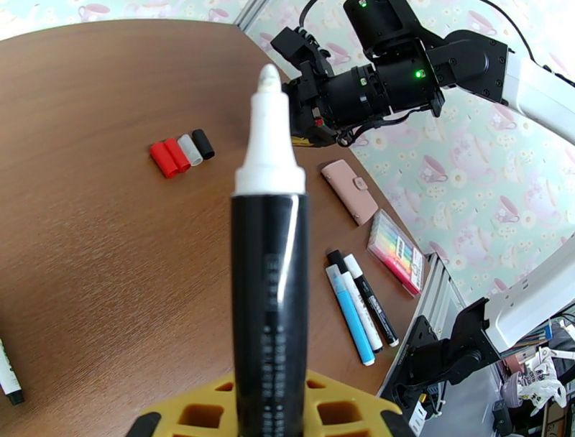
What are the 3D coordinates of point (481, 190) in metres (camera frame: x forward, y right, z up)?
(0.496, 0.420, 0.076)

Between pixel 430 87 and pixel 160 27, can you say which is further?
pixel 160 27

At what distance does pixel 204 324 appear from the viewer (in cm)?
24.8

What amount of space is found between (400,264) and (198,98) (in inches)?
15.48

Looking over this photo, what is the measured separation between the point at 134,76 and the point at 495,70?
412 mm

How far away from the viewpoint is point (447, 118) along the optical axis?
491mm

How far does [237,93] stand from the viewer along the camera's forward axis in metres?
0.442

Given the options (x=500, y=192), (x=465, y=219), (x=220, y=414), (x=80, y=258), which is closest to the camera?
(x=220, y=414)

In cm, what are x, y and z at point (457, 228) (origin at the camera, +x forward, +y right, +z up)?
(55.5, 39.0, -0.1)

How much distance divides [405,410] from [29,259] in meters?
0.448

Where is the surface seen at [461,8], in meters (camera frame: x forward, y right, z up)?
(0.367, 0.369, 0.430)

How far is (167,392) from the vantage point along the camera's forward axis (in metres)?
0.200

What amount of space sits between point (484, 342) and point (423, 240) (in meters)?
0.376

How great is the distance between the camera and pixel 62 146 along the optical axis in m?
0.236

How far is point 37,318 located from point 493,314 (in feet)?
1.476

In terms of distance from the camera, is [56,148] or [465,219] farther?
[465,219]

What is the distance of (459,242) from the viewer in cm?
56.2

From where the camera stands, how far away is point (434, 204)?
1.873 ft

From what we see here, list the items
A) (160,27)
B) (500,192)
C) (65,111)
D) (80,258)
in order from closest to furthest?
(80,258) → (65,111) → (160,27) → (500,192)

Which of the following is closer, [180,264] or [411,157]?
[180,264]

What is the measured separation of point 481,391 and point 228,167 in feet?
2.311

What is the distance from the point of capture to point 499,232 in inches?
19.54

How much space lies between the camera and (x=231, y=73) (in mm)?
464
